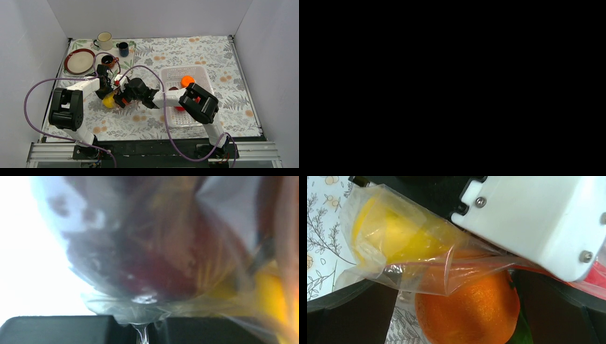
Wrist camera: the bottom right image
* **the orange ball @ column 466, row 320 lateral displacement:** right: 0.5 cm
